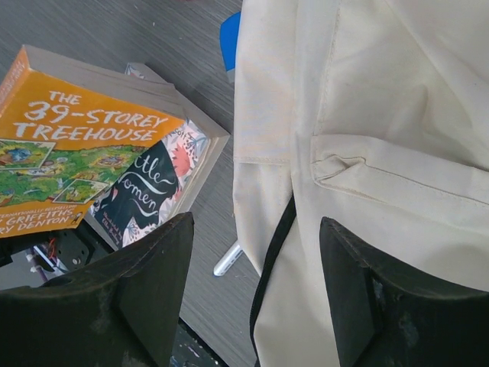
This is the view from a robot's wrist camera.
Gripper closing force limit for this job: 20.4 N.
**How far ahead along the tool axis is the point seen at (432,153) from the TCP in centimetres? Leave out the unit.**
7.1

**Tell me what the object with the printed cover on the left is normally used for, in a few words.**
Reading

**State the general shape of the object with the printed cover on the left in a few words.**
Rectangular block

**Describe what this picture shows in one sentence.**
A gripper's two dark fingers are over a dark wood-look surface with a large piece of cream fabric on the right and a book with an orange and green cover on the left.

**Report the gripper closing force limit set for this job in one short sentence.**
The gripper closing force limit is 20.4 N.

